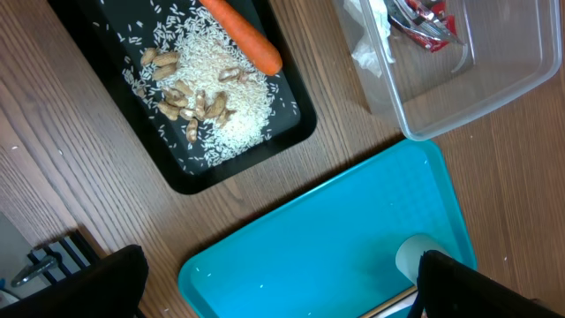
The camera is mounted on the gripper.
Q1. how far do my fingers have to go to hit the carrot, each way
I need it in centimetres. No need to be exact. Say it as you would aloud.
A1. left: three centimetres / up: five centimetres / forward: twenty-six centimetres

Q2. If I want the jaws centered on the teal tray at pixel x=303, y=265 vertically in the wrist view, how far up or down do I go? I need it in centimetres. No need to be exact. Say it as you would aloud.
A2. down: twenty-six centimetres

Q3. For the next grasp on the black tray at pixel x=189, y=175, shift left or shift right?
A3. left

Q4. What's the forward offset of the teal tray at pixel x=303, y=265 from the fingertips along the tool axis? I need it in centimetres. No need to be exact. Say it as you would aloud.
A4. twenty-four centimetres

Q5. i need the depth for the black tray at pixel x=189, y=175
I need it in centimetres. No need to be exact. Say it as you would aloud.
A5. thirty-six centimetres

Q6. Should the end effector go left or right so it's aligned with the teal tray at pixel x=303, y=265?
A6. right

